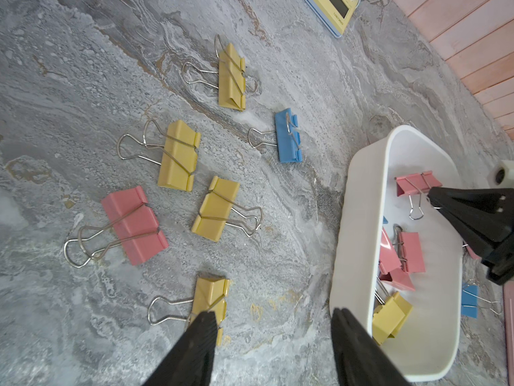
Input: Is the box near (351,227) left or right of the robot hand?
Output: right
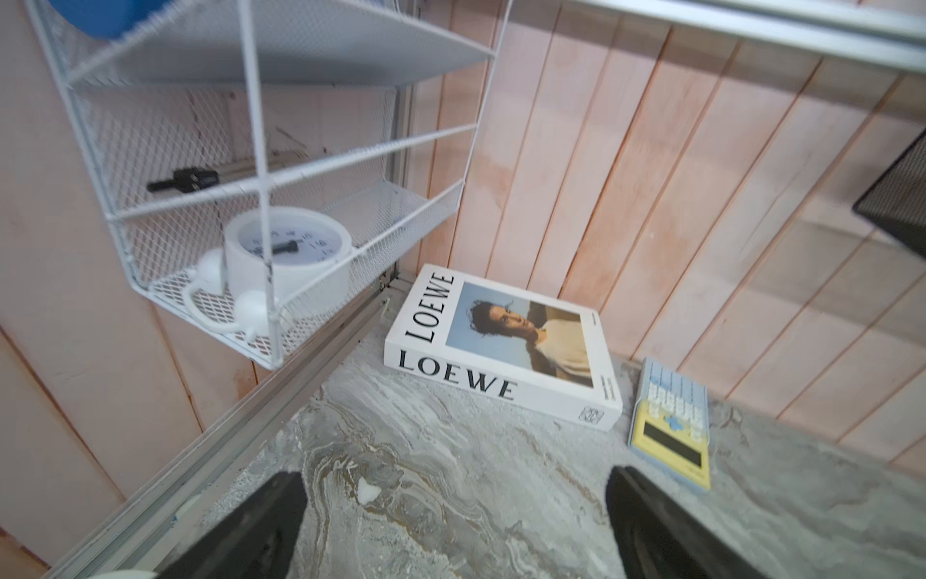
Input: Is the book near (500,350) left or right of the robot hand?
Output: right
